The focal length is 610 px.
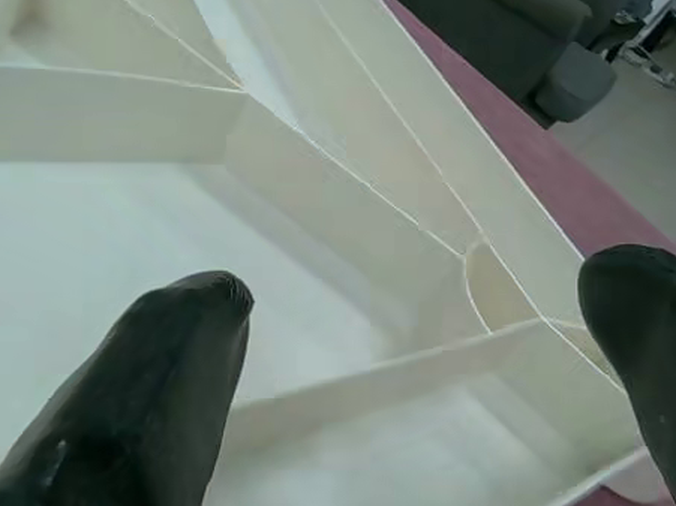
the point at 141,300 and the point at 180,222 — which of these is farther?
the point at 180,222

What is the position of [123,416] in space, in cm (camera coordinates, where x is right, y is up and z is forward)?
(-2.1, -1.6, 6.2)

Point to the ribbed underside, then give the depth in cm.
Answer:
(267, 120), 19.8 cm

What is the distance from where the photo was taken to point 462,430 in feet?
0.577

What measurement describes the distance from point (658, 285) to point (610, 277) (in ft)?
0.043

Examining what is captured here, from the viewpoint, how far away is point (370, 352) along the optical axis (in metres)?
0.179

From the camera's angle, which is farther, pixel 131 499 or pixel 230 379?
pixel 230 379

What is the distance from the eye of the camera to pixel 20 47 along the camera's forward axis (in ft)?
0.661

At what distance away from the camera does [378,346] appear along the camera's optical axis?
18.1cm

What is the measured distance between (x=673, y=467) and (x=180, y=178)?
0.502ft

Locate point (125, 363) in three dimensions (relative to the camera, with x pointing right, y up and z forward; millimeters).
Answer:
(-23, -12, 68)

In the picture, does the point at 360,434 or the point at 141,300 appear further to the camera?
the point at 360,434

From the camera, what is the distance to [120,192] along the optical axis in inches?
6.91

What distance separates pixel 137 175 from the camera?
0.595 ft

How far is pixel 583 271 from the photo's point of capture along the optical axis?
0.346ft

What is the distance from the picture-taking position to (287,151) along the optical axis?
0.199 meters

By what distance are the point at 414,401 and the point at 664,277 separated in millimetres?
103

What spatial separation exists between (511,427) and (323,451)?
6.7 cm
